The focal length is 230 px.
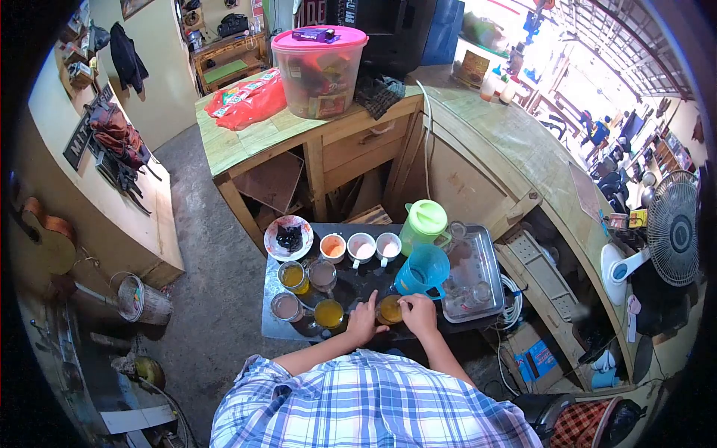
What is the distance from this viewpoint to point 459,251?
2.600 ft

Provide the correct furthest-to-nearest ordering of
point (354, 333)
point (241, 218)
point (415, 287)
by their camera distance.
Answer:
point (241, 218) → point (415, 287) → point (354, 333)

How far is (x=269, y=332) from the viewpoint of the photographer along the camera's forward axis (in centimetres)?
60.9

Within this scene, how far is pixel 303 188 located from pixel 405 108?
49.4 cm

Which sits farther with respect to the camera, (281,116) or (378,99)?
(378,99)

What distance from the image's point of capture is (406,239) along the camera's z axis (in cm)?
68.4

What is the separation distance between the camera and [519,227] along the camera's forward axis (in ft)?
2.578

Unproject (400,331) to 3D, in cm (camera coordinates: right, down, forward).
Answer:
(11.3, 34.4, 63.3)

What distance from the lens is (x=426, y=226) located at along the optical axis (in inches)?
23.50

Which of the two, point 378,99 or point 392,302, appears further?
point 378,99

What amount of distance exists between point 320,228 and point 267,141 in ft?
1.132

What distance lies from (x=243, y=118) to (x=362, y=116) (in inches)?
15.05

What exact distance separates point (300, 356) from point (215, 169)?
49.7cm

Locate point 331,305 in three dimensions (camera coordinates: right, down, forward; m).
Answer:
(-0.094, 0.262, 0.654)

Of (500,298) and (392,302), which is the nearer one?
(392,302)

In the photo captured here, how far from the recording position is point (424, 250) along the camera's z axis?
58.3 centimetres

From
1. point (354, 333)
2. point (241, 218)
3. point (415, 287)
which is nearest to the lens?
point (354, 333)

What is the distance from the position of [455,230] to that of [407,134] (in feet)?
1.648

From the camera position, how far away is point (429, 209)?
2.024ft

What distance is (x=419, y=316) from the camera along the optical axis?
46.9cm

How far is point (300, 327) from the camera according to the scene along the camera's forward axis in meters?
0.621

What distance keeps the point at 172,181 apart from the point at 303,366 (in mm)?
2447

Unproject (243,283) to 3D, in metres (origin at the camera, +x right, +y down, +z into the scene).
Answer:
(-0.822, 0.447, 1.384)
